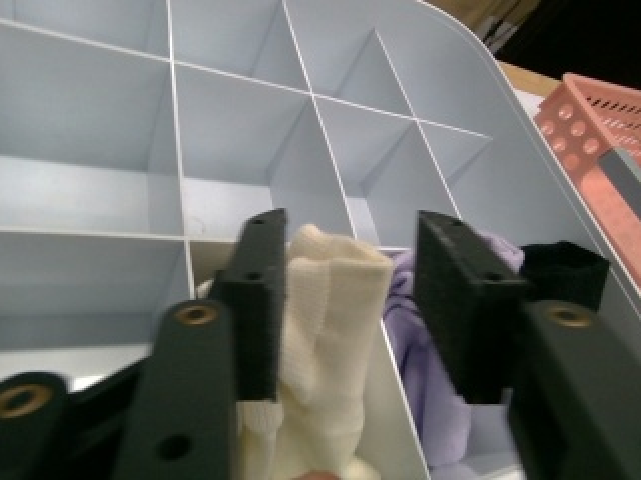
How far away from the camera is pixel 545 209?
225 millimetres

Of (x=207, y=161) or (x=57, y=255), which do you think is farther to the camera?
(x=207, y=161)

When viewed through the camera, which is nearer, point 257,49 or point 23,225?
point 23,225

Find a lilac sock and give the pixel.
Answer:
[445, 401]

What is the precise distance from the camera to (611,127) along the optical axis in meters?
0.382

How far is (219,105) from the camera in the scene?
0.612 feet

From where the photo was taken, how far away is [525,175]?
0.773 feet

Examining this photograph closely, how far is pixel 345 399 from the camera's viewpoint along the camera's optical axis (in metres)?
0.105

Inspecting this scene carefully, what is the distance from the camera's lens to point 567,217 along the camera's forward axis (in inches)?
8.46

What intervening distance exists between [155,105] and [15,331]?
99 mm

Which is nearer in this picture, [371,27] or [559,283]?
[559,283]

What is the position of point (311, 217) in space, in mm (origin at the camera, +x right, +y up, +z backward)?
(-4, 10, -186)

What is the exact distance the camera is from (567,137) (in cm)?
29.4

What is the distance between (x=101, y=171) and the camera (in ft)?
0.623

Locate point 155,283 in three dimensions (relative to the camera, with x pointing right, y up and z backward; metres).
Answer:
(-0.056, -0.014, -0.145)

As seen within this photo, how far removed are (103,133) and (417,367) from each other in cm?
15.9

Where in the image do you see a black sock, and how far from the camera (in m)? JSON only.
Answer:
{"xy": [567, 273], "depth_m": 0.179}

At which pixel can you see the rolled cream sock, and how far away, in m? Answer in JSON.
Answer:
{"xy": [325, 331], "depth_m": 0.105}

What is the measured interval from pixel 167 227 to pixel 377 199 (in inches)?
5.16

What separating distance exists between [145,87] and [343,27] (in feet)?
0.450
